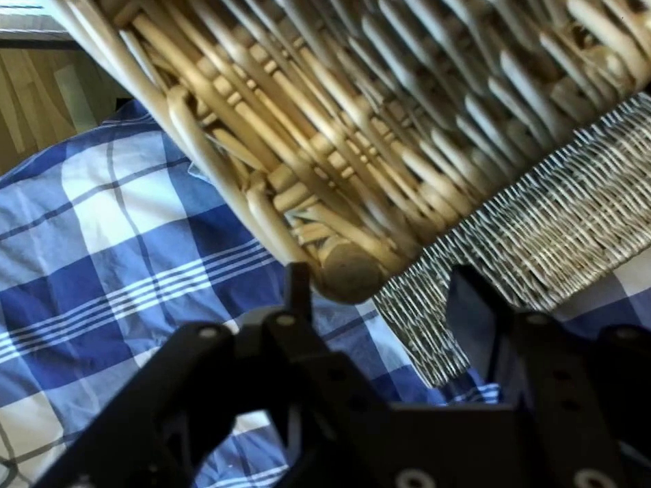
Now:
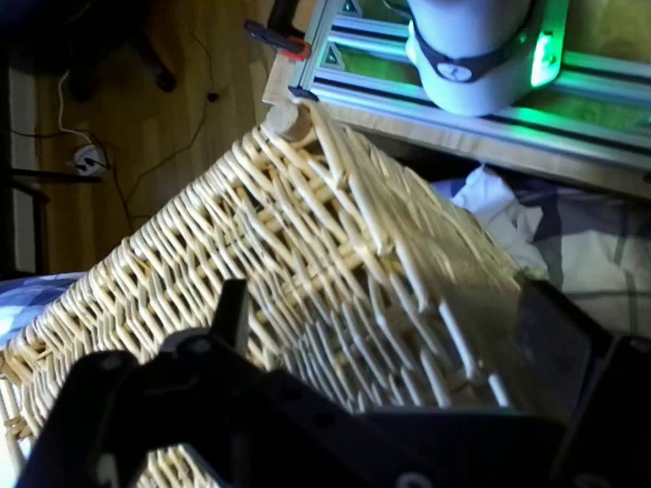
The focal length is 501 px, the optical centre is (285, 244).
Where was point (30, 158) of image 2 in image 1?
out of view
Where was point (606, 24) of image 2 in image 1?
out of view
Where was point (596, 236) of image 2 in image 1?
hidden
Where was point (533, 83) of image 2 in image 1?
out of view
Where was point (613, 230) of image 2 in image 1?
hidden
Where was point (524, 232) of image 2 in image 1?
hidden
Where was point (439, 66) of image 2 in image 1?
out of view
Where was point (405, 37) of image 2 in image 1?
out of view
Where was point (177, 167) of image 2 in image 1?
out of view
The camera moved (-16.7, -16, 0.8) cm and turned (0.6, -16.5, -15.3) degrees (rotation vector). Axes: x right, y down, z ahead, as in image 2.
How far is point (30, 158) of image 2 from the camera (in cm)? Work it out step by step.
Same point in image 1: out of view, so can't triangulate
Estimated depth ≈ 201.4 cm
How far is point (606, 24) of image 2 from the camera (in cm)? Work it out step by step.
Same point in image 1: out of view, so can't triangulate
Estimated depth ≈ 62.7 cm
